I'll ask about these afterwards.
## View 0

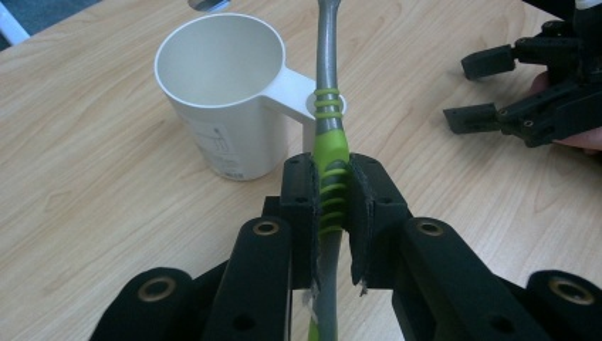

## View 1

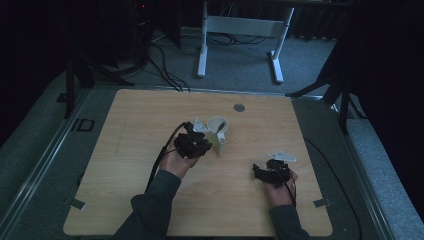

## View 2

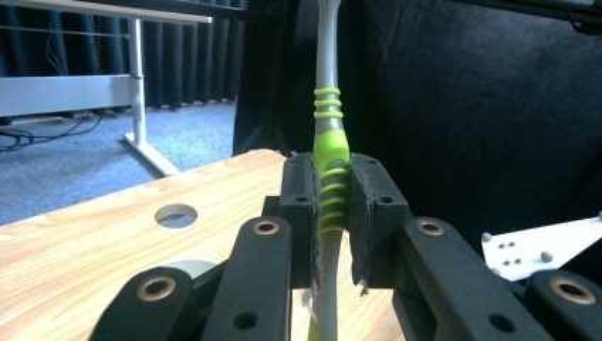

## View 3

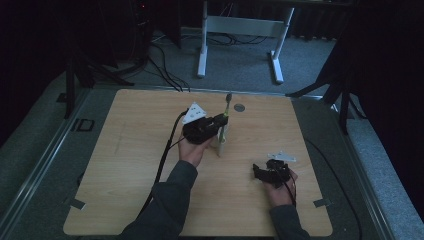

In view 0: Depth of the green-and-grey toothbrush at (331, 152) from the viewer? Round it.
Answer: 10 cm
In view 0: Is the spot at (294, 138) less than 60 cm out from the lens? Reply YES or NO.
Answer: YES
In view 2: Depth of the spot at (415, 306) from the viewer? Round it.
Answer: 7 cm
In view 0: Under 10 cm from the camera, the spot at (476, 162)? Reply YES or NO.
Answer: NO
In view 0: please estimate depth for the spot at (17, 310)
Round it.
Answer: 20 cm
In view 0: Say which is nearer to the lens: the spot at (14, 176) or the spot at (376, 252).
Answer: The spot at (376, 252)
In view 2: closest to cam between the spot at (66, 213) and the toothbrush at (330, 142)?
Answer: The toothbrush at (330, 142)
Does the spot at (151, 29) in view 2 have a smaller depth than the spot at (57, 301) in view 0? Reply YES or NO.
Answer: NO
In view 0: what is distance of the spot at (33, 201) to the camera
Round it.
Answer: 24 cm
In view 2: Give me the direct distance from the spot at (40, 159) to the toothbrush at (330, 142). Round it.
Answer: 194 cm
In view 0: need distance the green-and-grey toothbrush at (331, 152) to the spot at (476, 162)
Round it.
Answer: 21 cm
